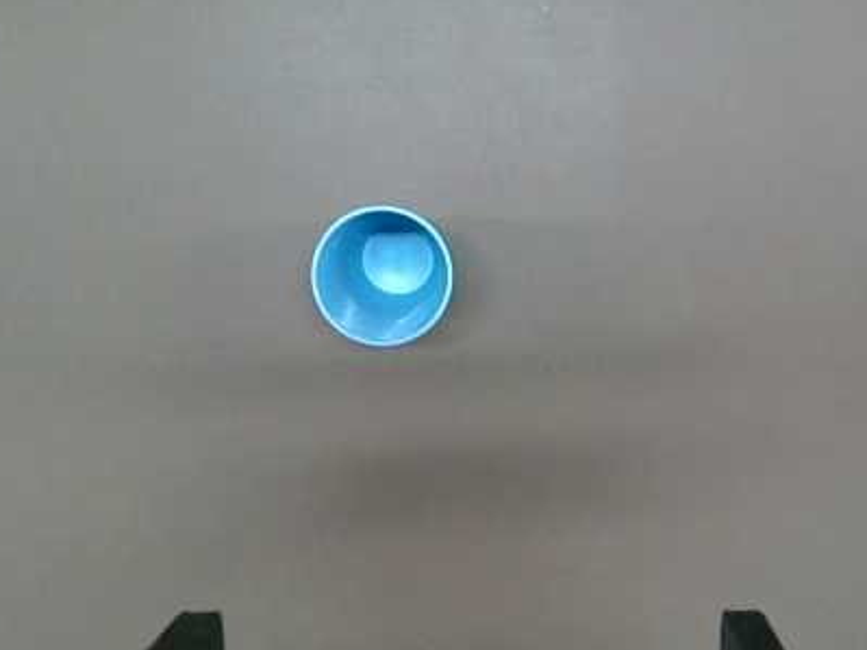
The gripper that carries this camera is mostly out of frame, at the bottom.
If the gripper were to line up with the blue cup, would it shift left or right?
left
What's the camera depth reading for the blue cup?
57.1cm
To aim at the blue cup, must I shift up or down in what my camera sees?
up
